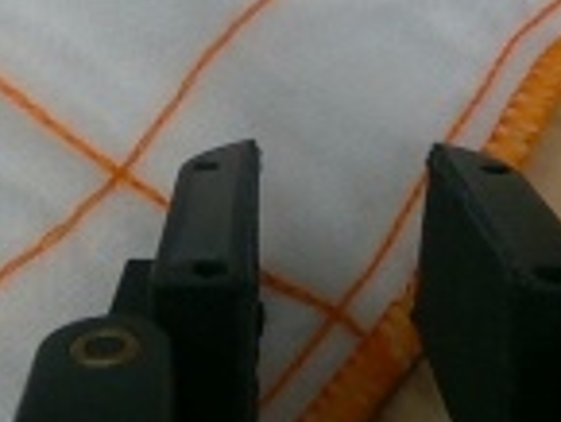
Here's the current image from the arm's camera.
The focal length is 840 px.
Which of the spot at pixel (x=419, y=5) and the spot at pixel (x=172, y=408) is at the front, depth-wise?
The spot at pixel (x=172, y=408).
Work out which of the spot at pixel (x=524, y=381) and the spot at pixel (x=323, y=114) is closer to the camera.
The spot at pixel (x=524, y=381).
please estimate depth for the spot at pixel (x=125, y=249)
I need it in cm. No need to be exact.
Approx. 12cm.
